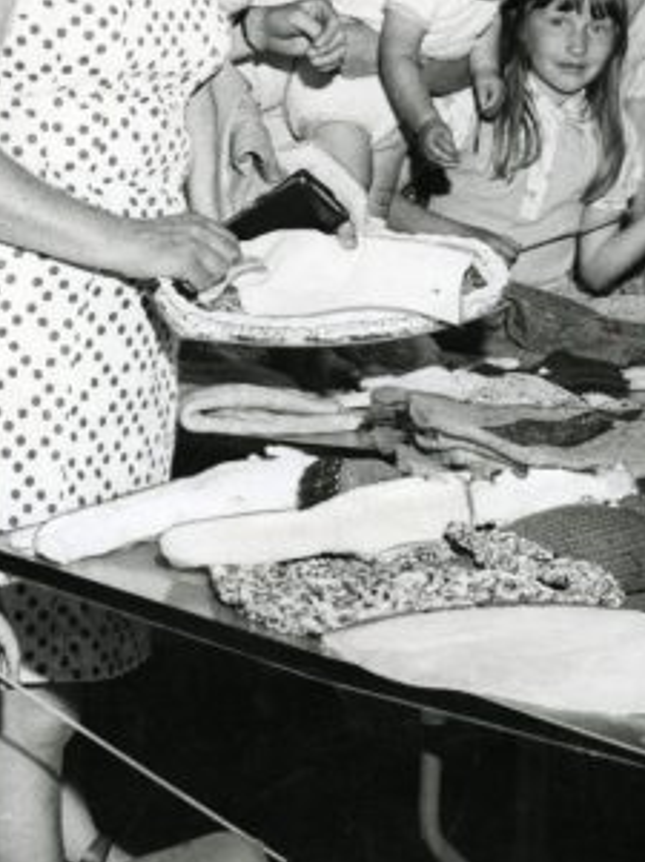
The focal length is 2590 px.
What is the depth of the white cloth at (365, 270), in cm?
324.2
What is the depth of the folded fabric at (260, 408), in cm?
337.5
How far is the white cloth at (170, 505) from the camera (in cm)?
285.5
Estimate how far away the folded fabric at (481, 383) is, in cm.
335.9
